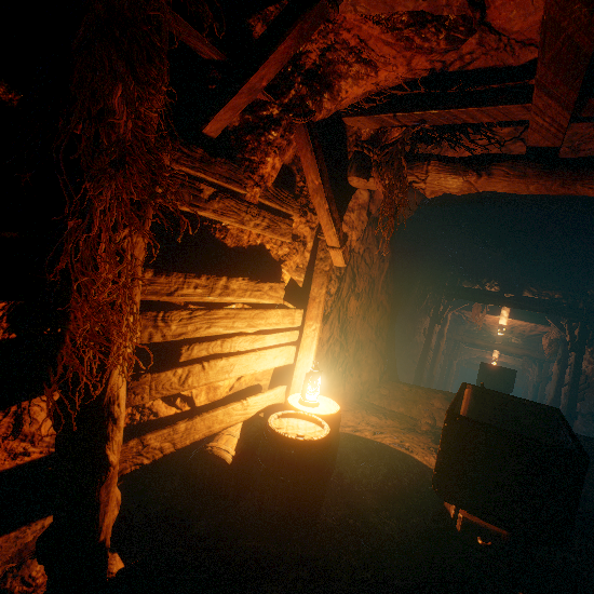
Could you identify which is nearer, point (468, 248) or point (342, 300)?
point (342, 300)

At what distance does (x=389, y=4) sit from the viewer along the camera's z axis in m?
2.31

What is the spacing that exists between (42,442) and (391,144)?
4358 millimetres

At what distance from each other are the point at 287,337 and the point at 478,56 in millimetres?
3286

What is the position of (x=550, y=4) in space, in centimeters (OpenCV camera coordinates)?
(126, -145, 170)

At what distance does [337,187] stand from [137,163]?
2.71m

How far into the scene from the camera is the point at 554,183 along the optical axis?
3130 millimetres

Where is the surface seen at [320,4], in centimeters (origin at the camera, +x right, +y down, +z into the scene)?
(15, -184, 222)

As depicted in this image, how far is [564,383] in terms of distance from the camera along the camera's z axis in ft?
38.0

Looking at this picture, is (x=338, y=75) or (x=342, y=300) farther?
(x=342, y=300)

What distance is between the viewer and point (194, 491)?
3376 millimetres

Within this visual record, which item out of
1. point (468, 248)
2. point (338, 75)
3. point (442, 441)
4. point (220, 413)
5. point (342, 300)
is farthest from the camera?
point (468, 248)

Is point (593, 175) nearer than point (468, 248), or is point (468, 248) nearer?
point (593, 175)

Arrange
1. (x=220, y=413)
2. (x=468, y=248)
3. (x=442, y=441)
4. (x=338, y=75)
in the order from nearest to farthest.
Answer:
(x=338, y=75) → (x=442, y=441) → (x=220, y=413) → (x=468, y=248)

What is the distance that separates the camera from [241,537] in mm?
3146

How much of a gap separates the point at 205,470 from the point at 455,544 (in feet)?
8.58

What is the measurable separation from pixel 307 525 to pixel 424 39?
160 inches

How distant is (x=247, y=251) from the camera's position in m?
3.60

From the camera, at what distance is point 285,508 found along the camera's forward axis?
2963 mm

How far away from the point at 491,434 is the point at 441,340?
39.3 feet

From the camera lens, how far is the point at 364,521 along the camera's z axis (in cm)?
367

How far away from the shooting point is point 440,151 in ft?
15.0

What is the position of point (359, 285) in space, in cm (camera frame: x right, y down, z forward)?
(122, -22, 667)
